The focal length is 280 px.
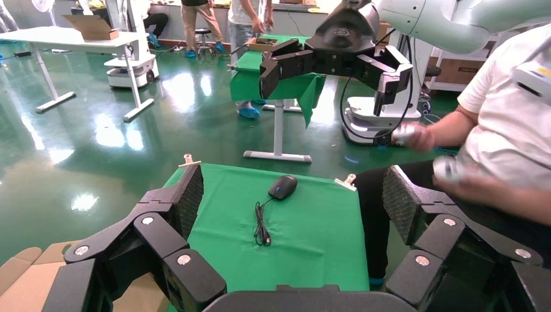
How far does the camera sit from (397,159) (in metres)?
2.163
